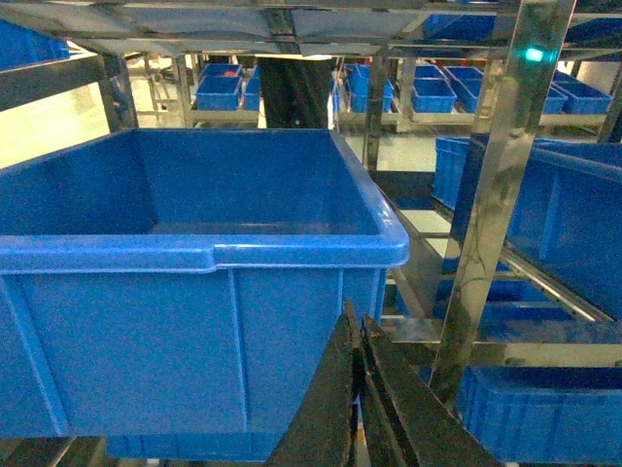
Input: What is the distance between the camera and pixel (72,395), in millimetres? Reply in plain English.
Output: The estimated depth of pixel (72,395) from the camera is 284 mm.
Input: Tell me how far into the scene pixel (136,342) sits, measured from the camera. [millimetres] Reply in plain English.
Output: The camera sees pixel (136,342) at a depth of 262 mm.
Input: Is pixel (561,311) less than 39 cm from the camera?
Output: nope
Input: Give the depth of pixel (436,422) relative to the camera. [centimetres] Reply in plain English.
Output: Looking through the camera, pixel (436,422) is about 6.7 cm away.
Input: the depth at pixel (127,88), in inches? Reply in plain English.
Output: The camera is separated from pixel (127,88) by 38.2 in.
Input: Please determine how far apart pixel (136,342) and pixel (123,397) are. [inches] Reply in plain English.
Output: Between pixel (136,342) and pixel (123,397), the distance is 2.2 in.
